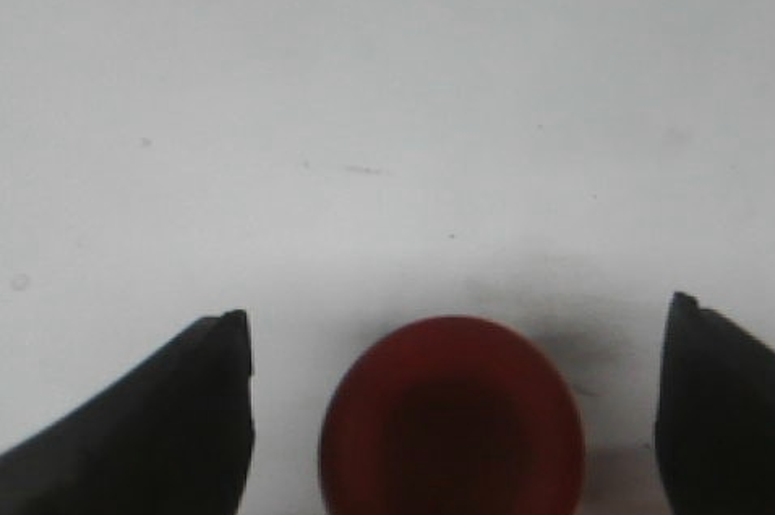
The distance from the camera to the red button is eleven centimetres.
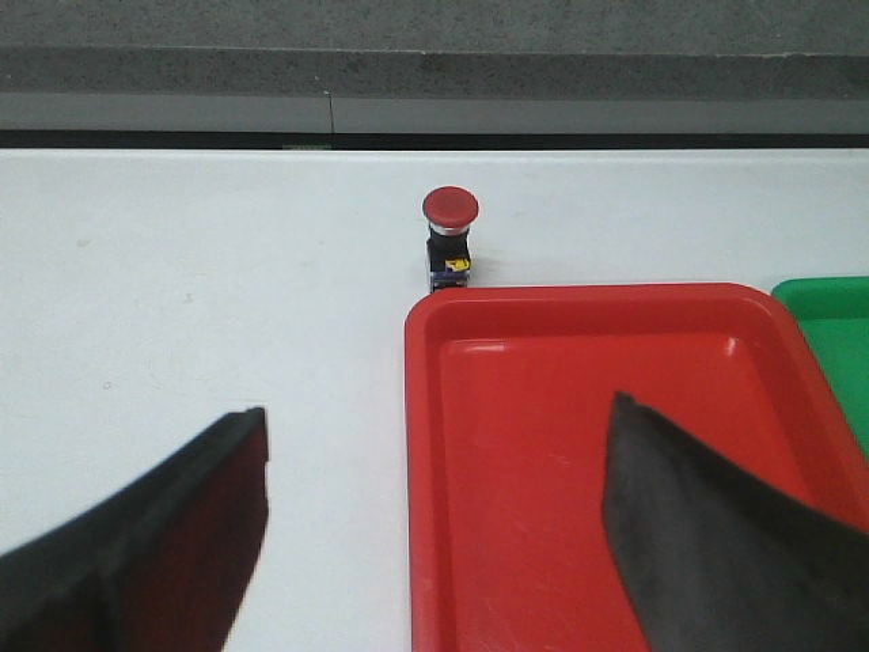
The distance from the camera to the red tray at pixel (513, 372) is forty-six centimetres.
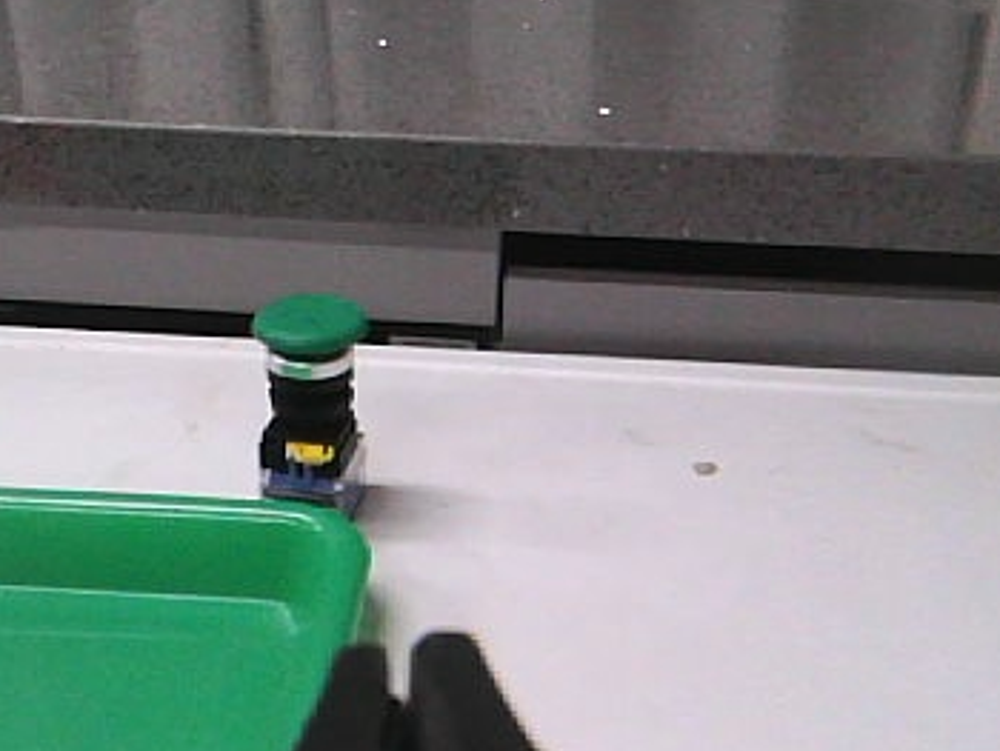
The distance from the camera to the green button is forty-five centimetres.
